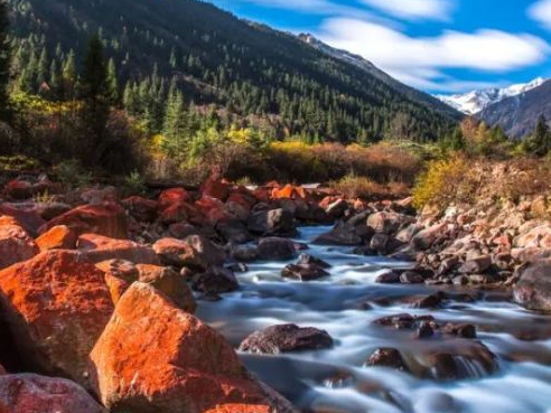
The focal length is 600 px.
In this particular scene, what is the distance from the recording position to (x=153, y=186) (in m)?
24.3

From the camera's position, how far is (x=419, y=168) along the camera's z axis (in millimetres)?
40803

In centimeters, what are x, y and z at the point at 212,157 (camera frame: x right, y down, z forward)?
(-383, -297, 3555)

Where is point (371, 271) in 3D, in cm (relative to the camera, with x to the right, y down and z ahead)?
(231, 157, 1530)

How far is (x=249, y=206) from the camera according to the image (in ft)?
76.2

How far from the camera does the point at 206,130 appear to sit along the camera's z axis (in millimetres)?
40001

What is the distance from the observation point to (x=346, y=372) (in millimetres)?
8420

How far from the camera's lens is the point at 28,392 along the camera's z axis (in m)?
3.97

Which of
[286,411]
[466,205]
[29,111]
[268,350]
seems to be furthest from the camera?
[29,111]

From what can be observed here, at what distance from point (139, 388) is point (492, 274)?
1111 centimetres

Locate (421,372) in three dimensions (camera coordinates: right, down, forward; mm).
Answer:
(1914, 2185, 8445)

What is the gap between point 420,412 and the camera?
7498 millimetres

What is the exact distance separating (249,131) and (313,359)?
102 feet

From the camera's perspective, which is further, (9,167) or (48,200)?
(9,167)

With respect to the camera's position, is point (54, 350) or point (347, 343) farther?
point (347, 343)

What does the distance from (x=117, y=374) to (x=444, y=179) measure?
16960 mm

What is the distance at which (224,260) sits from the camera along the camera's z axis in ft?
49.3

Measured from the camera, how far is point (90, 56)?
2804 centimetres

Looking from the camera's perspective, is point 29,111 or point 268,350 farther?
point 29,111

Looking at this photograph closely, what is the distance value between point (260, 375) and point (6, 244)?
359cm

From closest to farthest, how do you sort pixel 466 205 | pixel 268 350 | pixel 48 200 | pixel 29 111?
pixel 268 350 < pixel 48 200 < pixel 466 205 < pixel 29 111

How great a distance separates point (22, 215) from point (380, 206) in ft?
57.3

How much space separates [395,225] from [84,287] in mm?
15901
